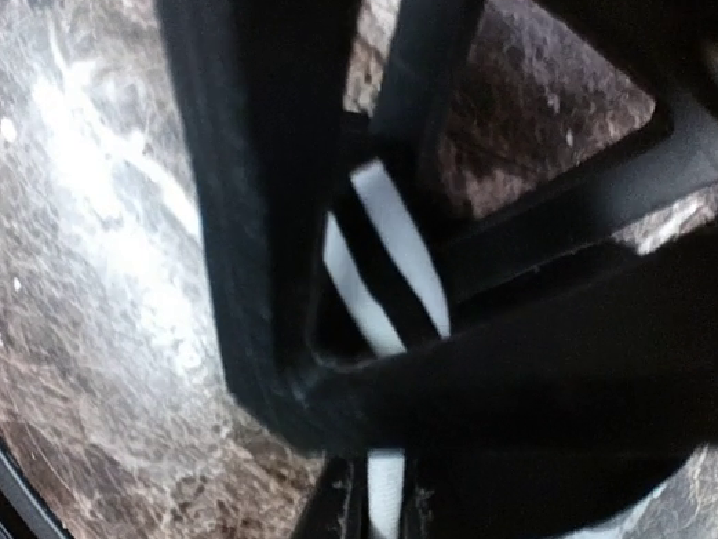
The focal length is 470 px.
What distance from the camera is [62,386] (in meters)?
0.08

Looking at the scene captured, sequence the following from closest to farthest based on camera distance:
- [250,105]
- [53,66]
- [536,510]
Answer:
[250,105] < [53,66] < [536,510]

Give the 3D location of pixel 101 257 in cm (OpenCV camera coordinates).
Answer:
(-5.0, -0.2, 8.3)

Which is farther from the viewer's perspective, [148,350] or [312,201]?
[148,350]

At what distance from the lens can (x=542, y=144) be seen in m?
0.09

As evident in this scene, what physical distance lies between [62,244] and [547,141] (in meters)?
0.10

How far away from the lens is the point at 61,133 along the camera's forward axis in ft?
0.26

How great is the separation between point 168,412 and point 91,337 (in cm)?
2.2

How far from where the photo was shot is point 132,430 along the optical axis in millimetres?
87

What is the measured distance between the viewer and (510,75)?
89mm

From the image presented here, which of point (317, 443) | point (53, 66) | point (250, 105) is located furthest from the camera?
point (53, 66)

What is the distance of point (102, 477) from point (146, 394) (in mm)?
25

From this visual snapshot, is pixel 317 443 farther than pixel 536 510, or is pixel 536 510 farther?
pixel 536 510

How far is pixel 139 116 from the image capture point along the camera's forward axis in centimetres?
8.0

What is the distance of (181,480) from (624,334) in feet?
0.30

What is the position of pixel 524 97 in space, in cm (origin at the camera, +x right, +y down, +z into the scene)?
(3.4, -3.6, 9.0)

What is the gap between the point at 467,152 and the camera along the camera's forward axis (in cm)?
8.9

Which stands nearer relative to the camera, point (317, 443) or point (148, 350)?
point (317, 443)

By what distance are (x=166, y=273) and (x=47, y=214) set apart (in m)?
0.03

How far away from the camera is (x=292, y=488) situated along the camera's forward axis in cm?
9.3

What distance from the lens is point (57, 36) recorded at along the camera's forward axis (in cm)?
7.6

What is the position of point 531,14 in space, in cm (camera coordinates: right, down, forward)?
(3.7, -5.5, 8.8)

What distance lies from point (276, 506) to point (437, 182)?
7.6cm
